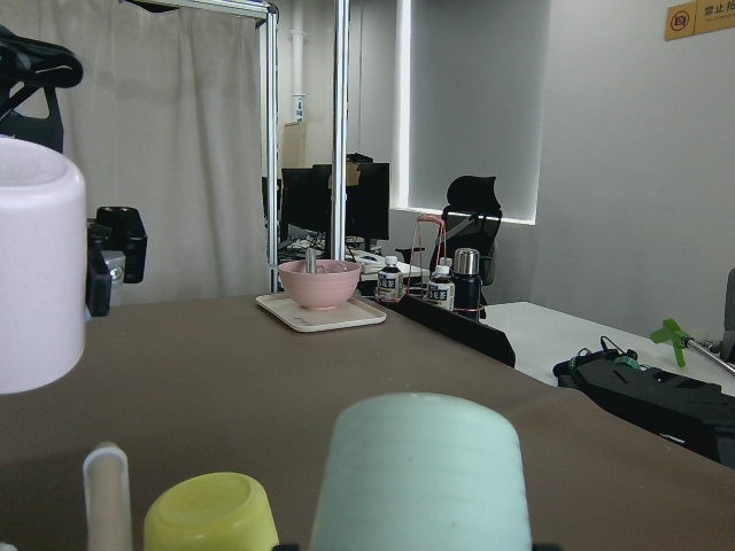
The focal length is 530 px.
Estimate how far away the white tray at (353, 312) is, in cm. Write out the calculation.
Real span ~ 26.3 cm
Opposite edges: (268, 310), (385, 318)
Span in the image = sqrt((385 - 268)**2 + (318 - 310)**2) = 117 px
Distance = focal length * real span / span in the image = 530 * 26.3 / 117 = 119.1 cm
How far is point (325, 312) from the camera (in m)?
1.22
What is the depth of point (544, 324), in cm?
154.7
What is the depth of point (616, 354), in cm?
98.0
